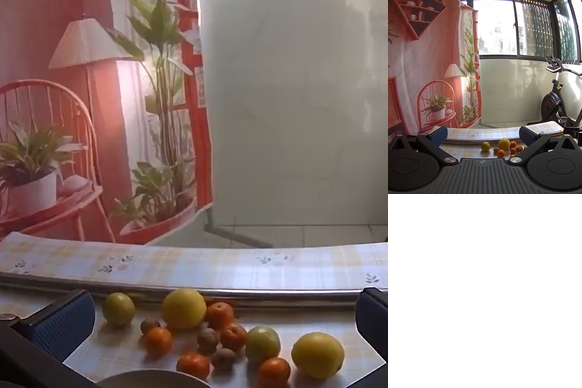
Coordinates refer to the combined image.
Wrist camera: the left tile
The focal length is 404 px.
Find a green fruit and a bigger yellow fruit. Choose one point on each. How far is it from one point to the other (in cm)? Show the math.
Green fruit: at (119, 309), depth ≈ 53.0 cm
Bigger yellow fruit: at (184, 309), depth ≈ 51.8 cm
Offset in the image plane ≈ 9.3 cm
Depth offset = 53.0 − 51.8 = 1.2 cm
Straight-line distance = √(offset in the image plane² + depth offset²) = √(9.3² + 1.2²) = 9.4 cm
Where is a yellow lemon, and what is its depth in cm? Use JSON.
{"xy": [318, 353], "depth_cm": 42.2}
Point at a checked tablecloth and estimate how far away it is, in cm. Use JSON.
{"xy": [298, 262], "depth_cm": 67.1}
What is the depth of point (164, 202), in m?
1.350
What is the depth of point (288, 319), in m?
0.542
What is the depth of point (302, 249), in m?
0.720
